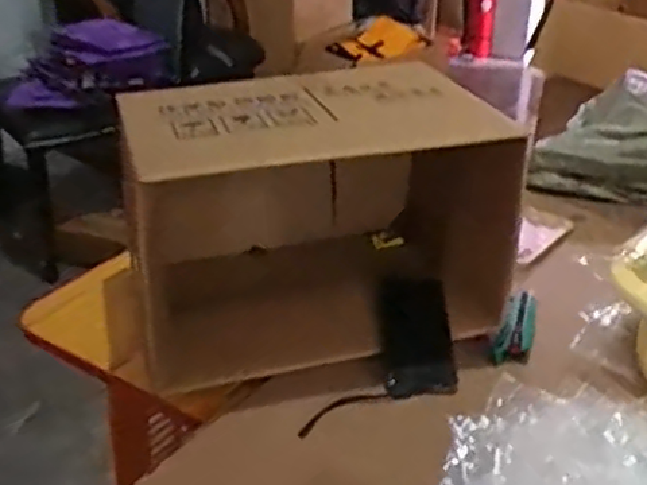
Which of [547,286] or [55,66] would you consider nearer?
[547,286]

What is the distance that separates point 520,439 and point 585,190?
67.8cm

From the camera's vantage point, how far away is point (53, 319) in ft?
3.166

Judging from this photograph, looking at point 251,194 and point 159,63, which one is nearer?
point 251,194

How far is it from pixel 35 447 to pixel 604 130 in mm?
1357

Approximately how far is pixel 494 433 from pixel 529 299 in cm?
29.6

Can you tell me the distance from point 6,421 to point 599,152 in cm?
136.7

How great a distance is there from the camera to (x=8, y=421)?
5.911ft

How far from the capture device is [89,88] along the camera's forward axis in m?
2.112

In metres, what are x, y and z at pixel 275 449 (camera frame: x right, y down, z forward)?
(-0.045, 0.196, 0.766)

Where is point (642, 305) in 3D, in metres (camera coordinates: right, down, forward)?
(0.328, 0.064, 0.840)

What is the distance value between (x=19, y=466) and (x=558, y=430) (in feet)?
4.633

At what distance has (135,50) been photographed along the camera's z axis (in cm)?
205.1

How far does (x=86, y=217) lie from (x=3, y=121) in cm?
50.9

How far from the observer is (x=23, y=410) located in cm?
181.8

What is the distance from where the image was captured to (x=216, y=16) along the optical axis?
2.491 metres

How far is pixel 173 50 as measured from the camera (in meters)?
2.045

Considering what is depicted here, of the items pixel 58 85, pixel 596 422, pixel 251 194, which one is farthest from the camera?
pixel 58 85

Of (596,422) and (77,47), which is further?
(77,47)

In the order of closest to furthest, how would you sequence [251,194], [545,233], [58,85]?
[251,194] → [545,233] → [58,85]

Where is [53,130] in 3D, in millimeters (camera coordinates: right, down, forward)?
(-716, -298, 2135)

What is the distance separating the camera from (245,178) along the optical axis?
95.9 cm

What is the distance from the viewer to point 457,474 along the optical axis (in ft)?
2.157
